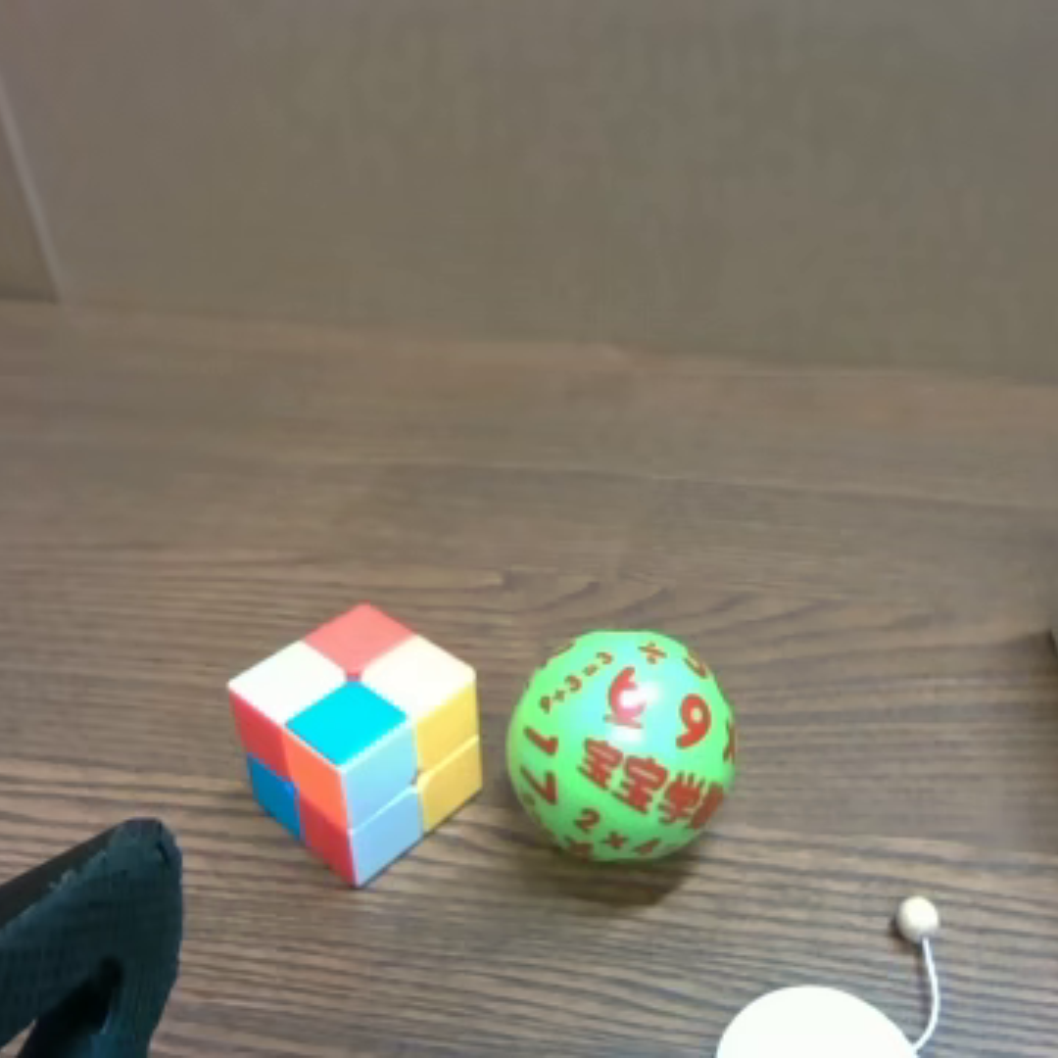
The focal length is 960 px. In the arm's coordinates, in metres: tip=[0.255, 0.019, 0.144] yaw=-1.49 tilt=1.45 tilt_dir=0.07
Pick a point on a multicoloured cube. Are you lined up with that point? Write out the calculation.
Multicoloured cube: at (354, 706)
Going straight down, the gripper lands: below the picture
Gap right in the picture: about -0.075 m
Gap up in the picture: about 0.129 m
Picture right, in the arm's axes = (cos(yaw), sin(yaw)) = (cos(-1.49), sin(-1.49)) = (0.081, -0.997)
Picture up, in the arm's axes = (-sin(yaw), cos(yaw)) = (0.997, 0.081)
Move = gap right * picture right + gap up * picture up = -0.075 * (0.081, -0.997) + 0.129 * (0.997, 0.081) = (0.123, 0.085) m
New position = tip + move = (0.255, 0.019) + (0.123, 0.085) = (0.378, 0.104) m
Distance to move = sqrt(0.123^2 + 0.085^2) = 0.150 m
Lined up (within 0.02 m)? 0.150 >= 0.02, so no
